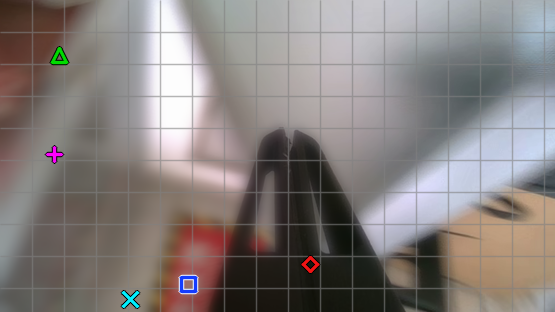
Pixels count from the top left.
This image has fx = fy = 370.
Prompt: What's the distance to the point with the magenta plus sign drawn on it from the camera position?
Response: ~0.406 meters.

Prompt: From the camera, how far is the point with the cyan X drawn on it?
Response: ~1.228 meters.

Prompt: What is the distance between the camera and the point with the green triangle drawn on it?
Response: ~0.417 meters.

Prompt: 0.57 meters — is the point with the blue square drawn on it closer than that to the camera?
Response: No.

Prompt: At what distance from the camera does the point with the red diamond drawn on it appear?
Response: ~0.082 meters.

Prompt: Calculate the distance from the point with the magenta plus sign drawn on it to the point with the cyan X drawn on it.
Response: ~0.993 meters.

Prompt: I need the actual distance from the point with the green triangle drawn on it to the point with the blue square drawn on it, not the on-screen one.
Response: ~1.067 meters.

